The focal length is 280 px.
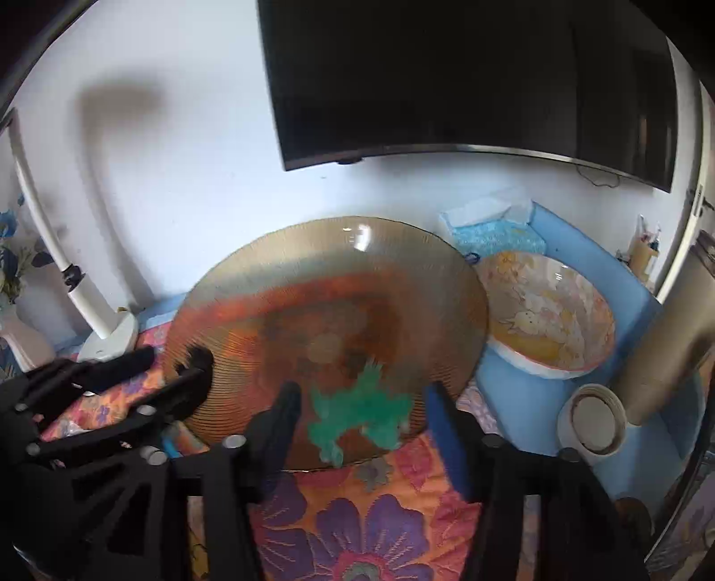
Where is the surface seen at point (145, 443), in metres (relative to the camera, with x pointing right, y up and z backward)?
(-0.083, -0.049, -0.074)

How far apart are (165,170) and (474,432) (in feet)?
1.35

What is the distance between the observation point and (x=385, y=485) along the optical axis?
0.556 feet

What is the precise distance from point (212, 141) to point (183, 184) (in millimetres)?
71

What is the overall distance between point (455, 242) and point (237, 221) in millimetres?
290

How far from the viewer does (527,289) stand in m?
0.30

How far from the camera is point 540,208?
1.023ft

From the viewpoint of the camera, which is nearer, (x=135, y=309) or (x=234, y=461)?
(x=234, y=461)

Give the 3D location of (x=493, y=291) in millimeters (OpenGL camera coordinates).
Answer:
(157, 30, -299)

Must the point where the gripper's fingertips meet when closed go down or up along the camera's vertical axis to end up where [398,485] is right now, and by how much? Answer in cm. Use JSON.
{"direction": "down", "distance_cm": 8.3}

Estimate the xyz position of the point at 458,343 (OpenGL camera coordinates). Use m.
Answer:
(0.072, -0.020, -0.194)

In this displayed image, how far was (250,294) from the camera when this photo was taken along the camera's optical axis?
11.51 inches

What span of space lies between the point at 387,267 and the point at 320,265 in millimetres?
79

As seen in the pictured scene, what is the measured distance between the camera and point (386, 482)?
171 millimetres

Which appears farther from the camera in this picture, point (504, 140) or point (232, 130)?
point (232, 130)

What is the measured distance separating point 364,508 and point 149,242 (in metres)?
0.43

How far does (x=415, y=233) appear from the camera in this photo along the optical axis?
0.27 m

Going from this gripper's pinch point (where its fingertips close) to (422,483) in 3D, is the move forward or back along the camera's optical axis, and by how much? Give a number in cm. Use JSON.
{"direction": "forward", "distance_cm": 3.7}

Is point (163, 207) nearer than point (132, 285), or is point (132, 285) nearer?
point (163, 207)

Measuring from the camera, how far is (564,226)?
280 mm

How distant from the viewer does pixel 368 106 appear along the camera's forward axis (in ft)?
0.64

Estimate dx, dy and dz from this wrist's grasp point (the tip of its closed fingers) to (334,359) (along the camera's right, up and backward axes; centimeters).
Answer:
(-2.5, -0.4, -12.5)

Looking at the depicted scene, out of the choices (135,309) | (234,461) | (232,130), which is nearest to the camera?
(234,461)

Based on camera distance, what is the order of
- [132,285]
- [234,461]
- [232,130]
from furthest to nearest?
[132,285] → [232,130] → [234,461]

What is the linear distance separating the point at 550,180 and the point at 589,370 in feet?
1.28

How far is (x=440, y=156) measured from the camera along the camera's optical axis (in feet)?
1.09

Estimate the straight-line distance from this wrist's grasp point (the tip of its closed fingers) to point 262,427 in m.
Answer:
0.06
